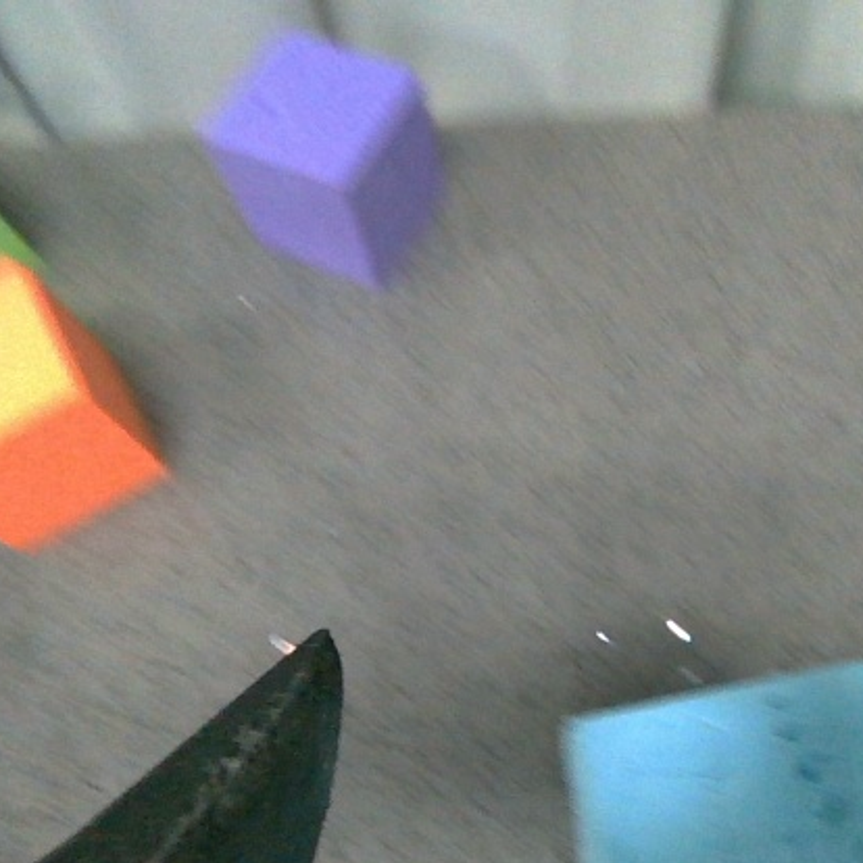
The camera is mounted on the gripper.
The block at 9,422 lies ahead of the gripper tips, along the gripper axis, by 149mm.
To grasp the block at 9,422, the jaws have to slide left.
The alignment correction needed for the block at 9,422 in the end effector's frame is 170mm left and 33mm down.
